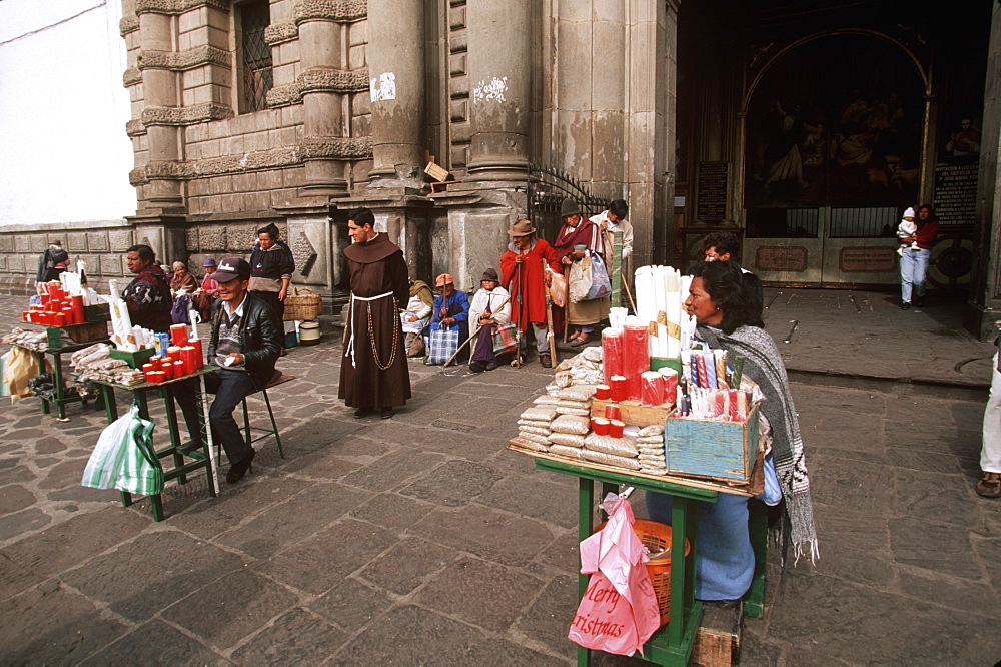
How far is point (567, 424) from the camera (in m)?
2.43
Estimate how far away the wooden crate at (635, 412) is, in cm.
237.9
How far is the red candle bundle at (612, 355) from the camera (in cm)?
250.6
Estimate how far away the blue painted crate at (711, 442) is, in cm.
215.6
